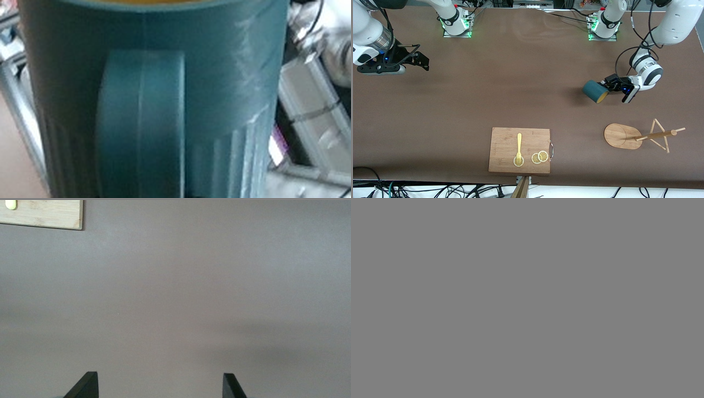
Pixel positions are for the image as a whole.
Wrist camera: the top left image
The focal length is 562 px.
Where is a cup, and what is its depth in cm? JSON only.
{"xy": [149, 84], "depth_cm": 12.1}
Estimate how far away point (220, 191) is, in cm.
15.2
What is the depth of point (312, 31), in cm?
114.1
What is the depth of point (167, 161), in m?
0.116
